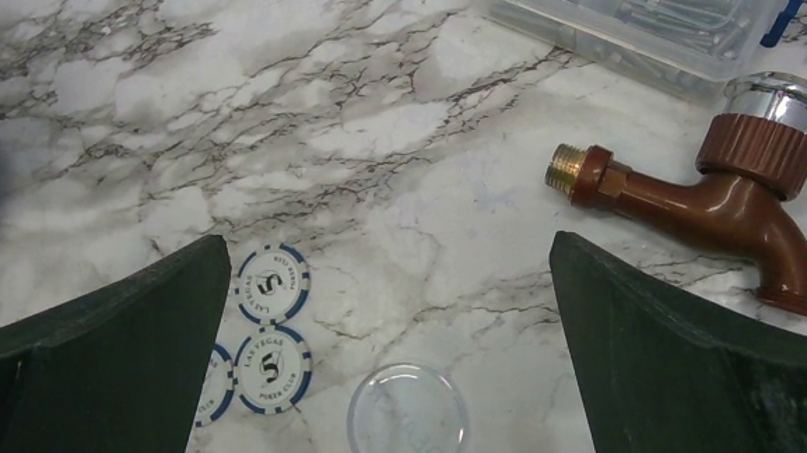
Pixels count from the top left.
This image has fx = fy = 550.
required lateral move for the brown tap at <760, 151>: right
the brown tap at <760, 151> range from camera: 19.7 centimeters
